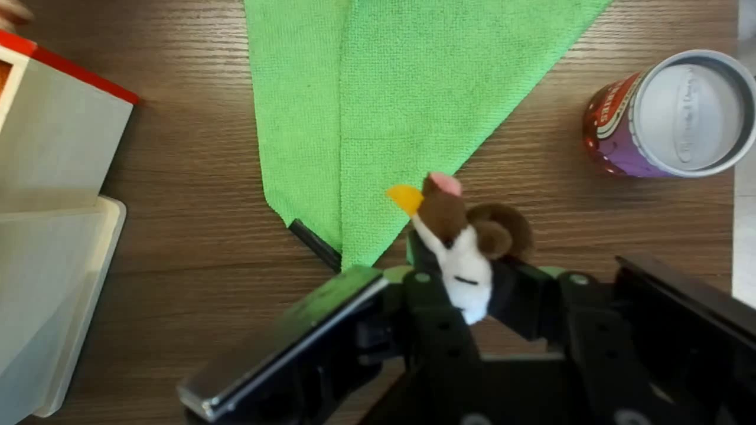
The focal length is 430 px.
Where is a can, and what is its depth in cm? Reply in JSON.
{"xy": [673, 115], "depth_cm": 24.0}
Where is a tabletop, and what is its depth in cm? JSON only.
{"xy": [195, 177], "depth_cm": 28.6}
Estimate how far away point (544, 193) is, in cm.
28.7
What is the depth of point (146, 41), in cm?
28.0
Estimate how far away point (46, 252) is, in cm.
23.4
